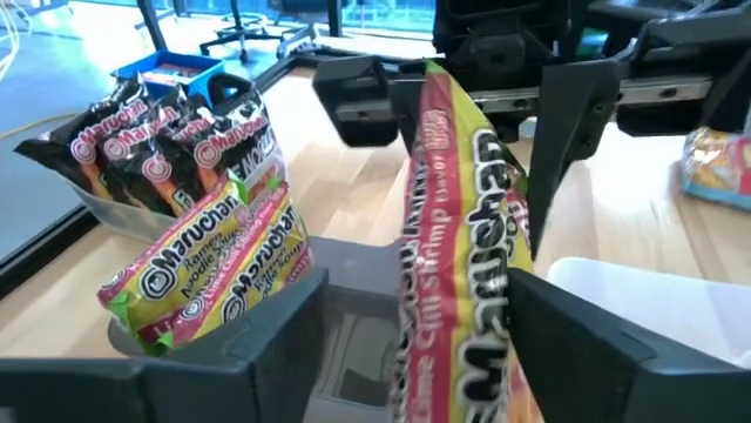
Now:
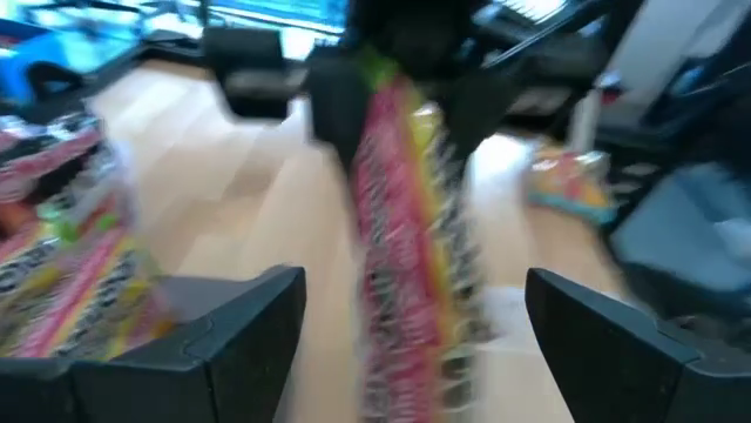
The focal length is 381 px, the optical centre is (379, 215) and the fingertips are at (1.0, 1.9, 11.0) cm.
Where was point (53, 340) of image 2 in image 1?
[240, 267]
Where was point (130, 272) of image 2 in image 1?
[291, 224]
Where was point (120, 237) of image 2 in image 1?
[283, 196]
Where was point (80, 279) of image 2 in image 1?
[257, 223]
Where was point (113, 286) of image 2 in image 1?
[279, 232]
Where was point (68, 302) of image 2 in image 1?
[249, 240]
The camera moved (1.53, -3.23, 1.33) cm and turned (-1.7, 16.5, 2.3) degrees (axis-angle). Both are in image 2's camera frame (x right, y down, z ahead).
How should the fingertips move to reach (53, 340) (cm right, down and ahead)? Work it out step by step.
In image 1: (240, 267)
Lens distortion: small
Corrected for the turn = (240, 267) rotated by (1.7, -16.5, -2.3) degrees = (100, 272)
Parallax in y = 272 - 340 = -68 px
Pixels from centre = 272 - 215 = 57 px
Depth = (focal length × move down - pixels from centre × move ahead) / parallax = (381 × (-3.23) - 57 × 1.33) / (-68) = (-1230.63 - 75.81) / (-68) = -1306.44 / (-68) = 19.2 cm
Right of the camera ≈ -16.6 cm
Down from the camera ≈ 6.4 cm
From the fingertips = (right, down, depth) - fingertips = (-16.6, 6.4, 19.2) - (1.0, 1.9, 11.0) = (-17.6, 4.5, 8.2) cm
Would the fingertips close on that exact spot? no
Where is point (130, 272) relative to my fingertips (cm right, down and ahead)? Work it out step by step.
In image 1: (291, 224)
Lens distortion: small
Corrected for the turn = (291, 224) rotated by (1.7, -16.5, -2.3) degrees = (164, 219)
Parallax in y = 219 - 272 = -53 px
Pixels from centre = 219 - 215 = 4 px
Depth = (focal length × move down - pixels from centre × move ahead) / parallax = (381 × (-3.23) - 4 × 1.33) / (-53) = (-1230.63 - 5.32) / (-53) = -1235.95 / (-53) = 23.3 cm
Right of the camera = (x - centre x) × depth / focal length = (130 - 379) × 23.3 / 381 = -15.2 cm
Down from the camera = (y - centre y) × depth / focal length = (272 - 215) × 23.3 / 381 = 3.5 cm
From the fingertips = (right, down, depth) - fingertips = (-15.2, 3.5, 23.3) - (1.0, 1.9, 11.0) = (-16.2, 1.6, 12.3) cm
Would the fingertips close on that exact spot? no
